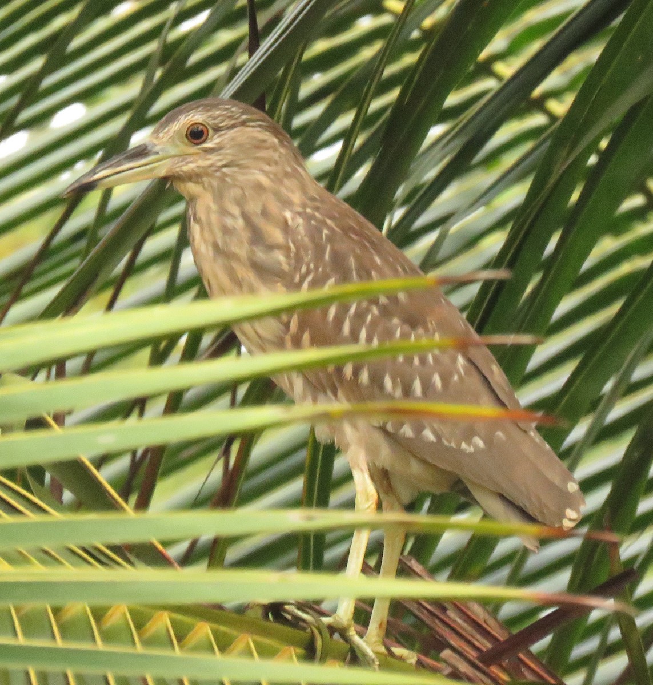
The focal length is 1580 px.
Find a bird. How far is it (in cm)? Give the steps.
Location: (328, 250)
Endpoints: (172, 110), (530, 546)
Size in pixels = sqrt((530 - 172)^2 + (546 - 110)^2) = 564 px
Physical size ≈ 38.0 cm
Distance = focal length * physical size / size in pixels = 1580 * 38.0 / 564 = 106.5 cm
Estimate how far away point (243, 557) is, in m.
1.06
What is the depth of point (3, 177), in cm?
120.2
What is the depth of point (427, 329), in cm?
105.0
